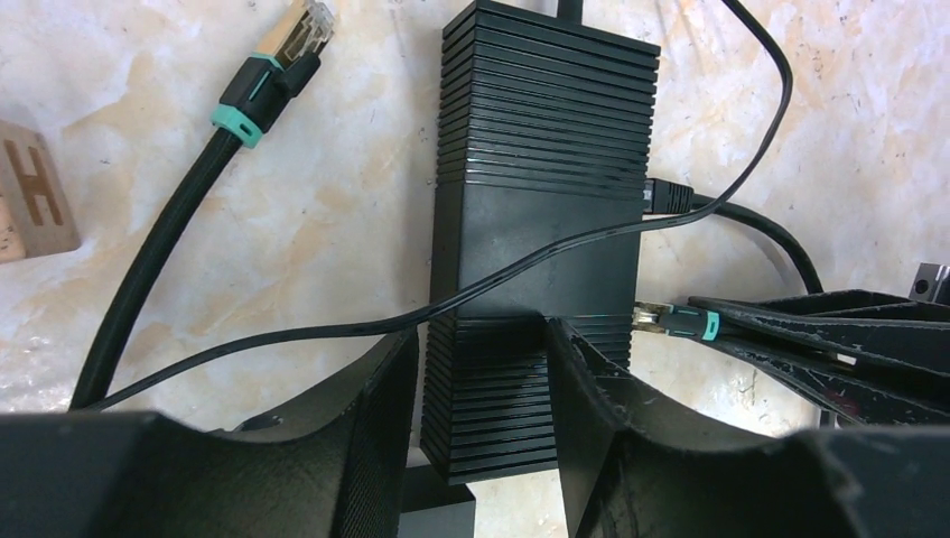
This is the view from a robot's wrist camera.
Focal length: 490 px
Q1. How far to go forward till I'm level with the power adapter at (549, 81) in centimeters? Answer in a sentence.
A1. The power adapter at (549, 81) lies ahead of the gripper tips, along the gripper axis, by 5.1 centimetres.

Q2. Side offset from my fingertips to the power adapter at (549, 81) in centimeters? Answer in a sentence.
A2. Laterally, the power adapter at (549, 81) lies away from the gripper tips by 1.9 centimetres right.

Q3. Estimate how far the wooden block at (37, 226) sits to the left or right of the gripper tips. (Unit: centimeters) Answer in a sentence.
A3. Measured left/right from the fingertips, the wooden block at (37, 226) sits 9.7 centimetres left.

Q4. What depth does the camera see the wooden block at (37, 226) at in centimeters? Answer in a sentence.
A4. The distance between the lens and the wooden block at (37, 226) is 10.4 centimetres.

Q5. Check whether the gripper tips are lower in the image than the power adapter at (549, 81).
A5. Yes.

